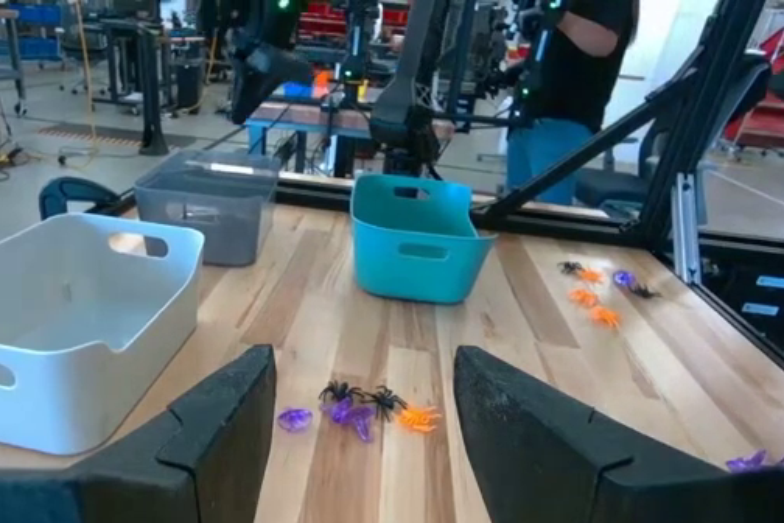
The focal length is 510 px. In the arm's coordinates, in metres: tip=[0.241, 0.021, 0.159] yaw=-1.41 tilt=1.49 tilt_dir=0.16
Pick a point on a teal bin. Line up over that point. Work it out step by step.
Teal bin: at (422, 249)
Where the gripper would land: below the picture
Offset right in the picture ≈ 0.087 m
Offset up in the picture ≈ 0.363 m
Picture right, in the arm's axes = (cos(yaw), sin(yaw)) = (cos(-1.41), sin(-1.41)) = (0.160, -0.987)
Picture up, in the arm's axes = (-sin(yaw), cos(yaw)) = (0.987, 0.160)
Move = offset right × picture right + offset up × picture up = 0.087 × (0.160, -0.987) + 0.363 × (0.987, 0.160) = (0.372, -0.028) m
New position = tip + move = (0.241, 0.021) + (0.372, -0.028) = (0.613, -0.007) m
Distance to move = √(0.372² + (-0.028)²) = 0.373 m
Lined up already (within 0.02 m)? 0.373 ≥ 0.02, so no
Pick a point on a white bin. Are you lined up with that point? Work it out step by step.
White bin: at (35, 335)
Where the gripper would land: below the picture
Offset right in the picture ≈ -0.238 m
Offset up in the picture ≈ 0.259 m
Picture right, in the arm's axes = (cos(yaw), sin(yaw)) = (cos(-1.41), sin(-1.41)) = (0.160, -0.987)
Picture up, in the arm's axes = (-sin(yaw), cos(yaw)) = (0.987, 0.160)
Move = offset right × picture right + offset up × picture up = -0.238 × (0.160, -0.987) + 0.259 × (0.987, 0.160) = (0.218, 0.276) m
New position = tip + move = (0.241, 0.021) + (0.218, 0.276) = (0.459, 0.297) m
Distance to move = √(0.218² + 0.276²) = 0.352 m
Lined up (within 0.02 m)? 0.352 ≥ 0.02, so no
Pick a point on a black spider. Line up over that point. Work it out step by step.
Black spider: at (385, 399)
Where the gripper would land: below the picture
Offset right in the picture ≈ 0.044 m
Offset up in the picture ≈ 0.213 m
Picture right, in the arm's axes = (cos(yaw), sin(yaw)) = (cos(-1.41), sin(-1.41)) = (0.160, -0.987)
Picture up, in the arm's axes = (-sin(yaw), cos(yaw)) = (0.987, 0.160)
Move = offset right × picture right + offset up × picture up = 0.044 × (0.160, -0.987) + 0.213 × (0.987, 0.160) = (0.217, -0.009) m
New position = tip + move = (0.241, 0.021) + (0.217, -0.009) = (0.458, 0.012) m
Distance to move = √(0.217² + (-0.009)²) = 0.217 m
Lined up already (within 0.02 m)? 0.217 ≥ 0.02, so no
